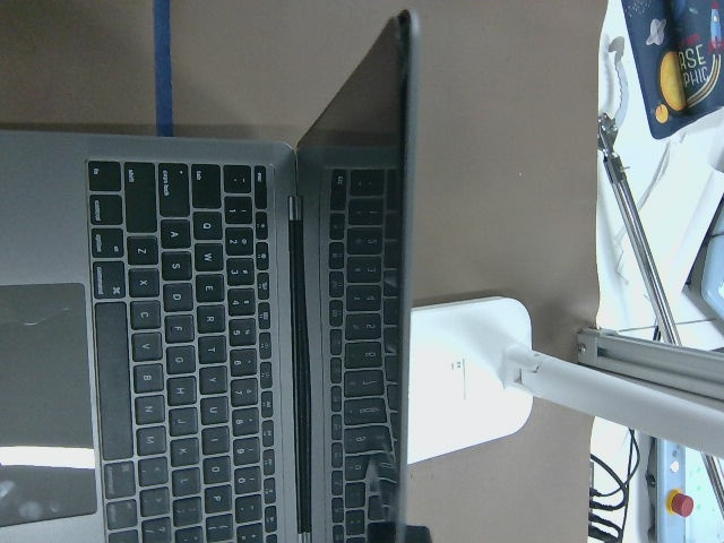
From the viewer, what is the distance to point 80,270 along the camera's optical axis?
0.31m

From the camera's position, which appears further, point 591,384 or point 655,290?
point 655,290

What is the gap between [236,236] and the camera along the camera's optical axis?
0.35 metres

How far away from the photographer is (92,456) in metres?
0.32

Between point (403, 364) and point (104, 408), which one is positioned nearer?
point (403, 364)

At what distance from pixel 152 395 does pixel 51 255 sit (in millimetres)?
104

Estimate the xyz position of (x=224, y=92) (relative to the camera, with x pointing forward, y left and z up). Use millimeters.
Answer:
(348, 91, 121)

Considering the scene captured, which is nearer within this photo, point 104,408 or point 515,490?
point 104,408

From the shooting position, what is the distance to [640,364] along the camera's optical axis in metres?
0.46

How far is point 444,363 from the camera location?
1.405 ft

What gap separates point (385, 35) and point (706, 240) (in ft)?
2.42

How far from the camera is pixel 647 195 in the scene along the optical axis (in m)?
0.71

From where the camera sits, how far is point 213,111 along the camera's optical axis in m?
0.34

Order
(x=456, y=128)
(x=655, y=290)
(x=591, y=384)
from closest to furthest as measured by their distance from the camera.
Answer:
(x=591, y=384) < (x=456, y=128) < (x=655, y=290)

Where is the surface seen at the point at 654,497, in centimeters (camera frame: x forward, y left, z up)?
(72.4, -40.4, -30.8)

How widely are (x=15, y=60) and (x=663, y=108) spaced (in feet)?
2.45

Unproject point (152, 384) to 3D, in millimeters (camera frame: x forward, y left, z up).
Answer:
(333, 133, -69)

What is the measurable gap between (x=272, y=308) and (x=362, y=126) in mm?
176

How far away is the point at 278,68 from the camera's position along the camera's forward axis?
0.37 m

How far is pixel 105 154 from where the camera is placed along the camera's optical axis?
0.32m

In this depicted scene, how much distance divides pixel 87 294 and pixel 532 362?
326 millimetres

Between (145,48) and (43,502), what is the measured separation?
28.1 cm

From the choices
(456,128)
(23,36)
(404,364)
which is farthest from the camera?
(456,128)
